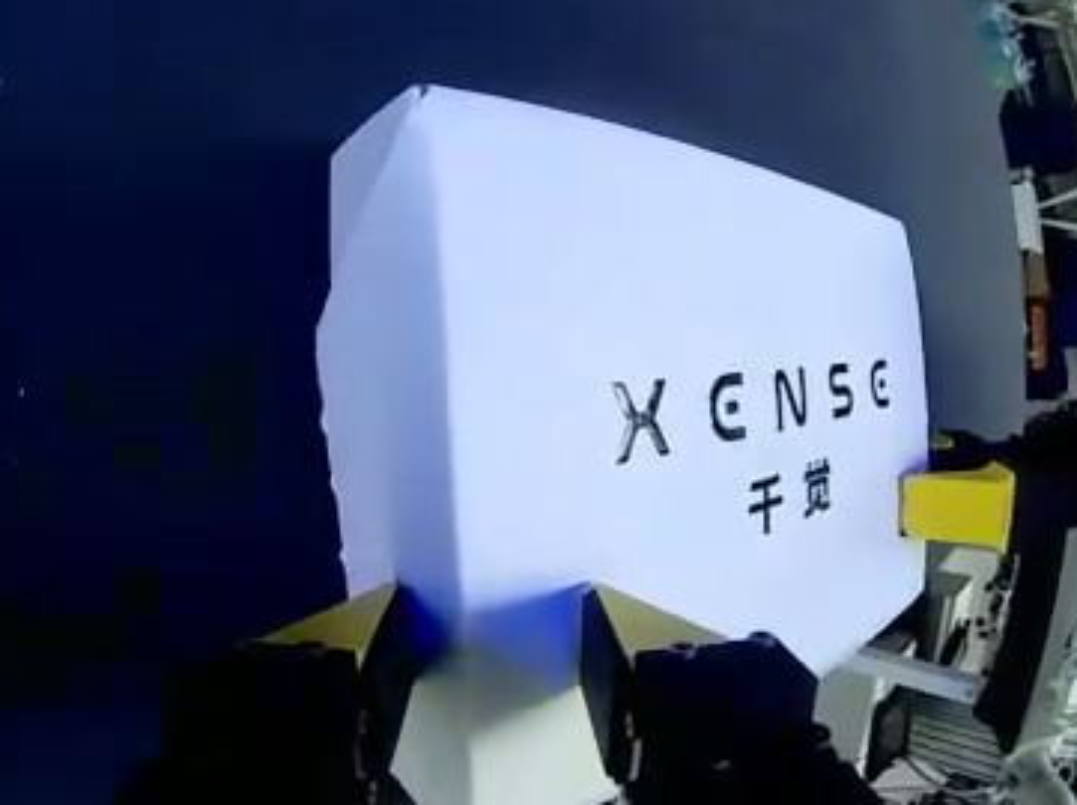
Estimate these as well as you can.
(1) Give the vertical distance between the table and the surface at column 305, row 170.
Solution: 0.0 centimeters.
